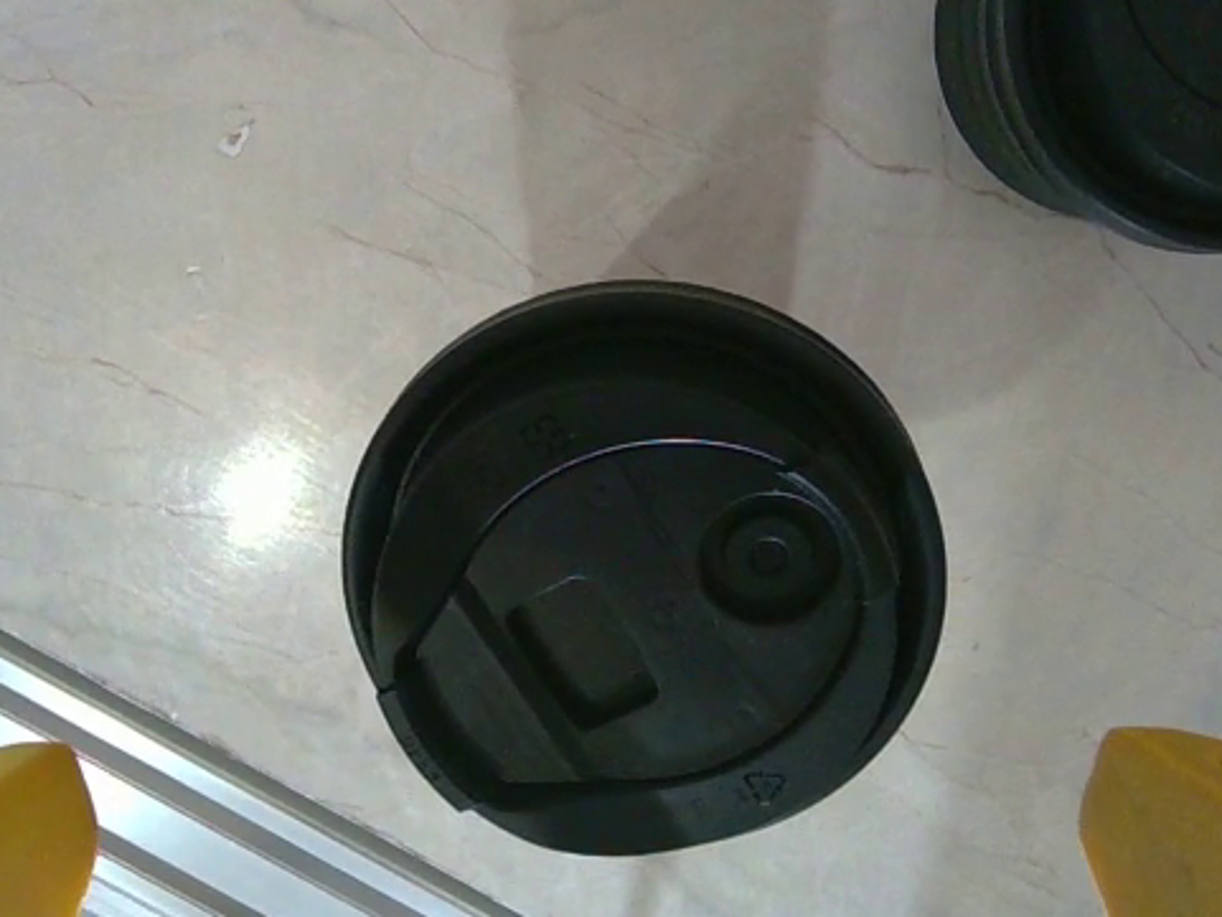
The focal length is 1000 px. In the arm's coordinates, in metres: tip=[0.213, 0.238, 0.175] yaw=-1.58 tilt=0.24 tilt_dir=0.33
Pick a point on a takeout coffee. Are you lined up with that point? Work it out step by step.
Takeout coffee: pixel (644, 567)
Where the gripper would land: (606, 608)
Offset right in the image ≈ 0.005 m
Offset up in the image ≈ 0.006 m
Image right, in the arm's axes = (cos(yaw), sin(yaw)) = (cos(-1.58), sin(-1.58)) = (-0.009, -1.000)
Image up, in the arm's axes = (-sin(yaw), cos(yaw)) = (1.000, -0.009)
Move = offset right × image right + offset up × image up = 0.005 × (-0.009, -1.000) + 0.006 × (1.000, -0.009) = (0.006, -0.005) m
New position = tip + move = (0.213, 0.238) + (0.006, -0.005) = (0.219, 0.233) m
Distance to move = √(0.006² + (-0.005)²) = 0.008 m
Lined up (within 0.02 m)? 0.008 < 0.02, so yes
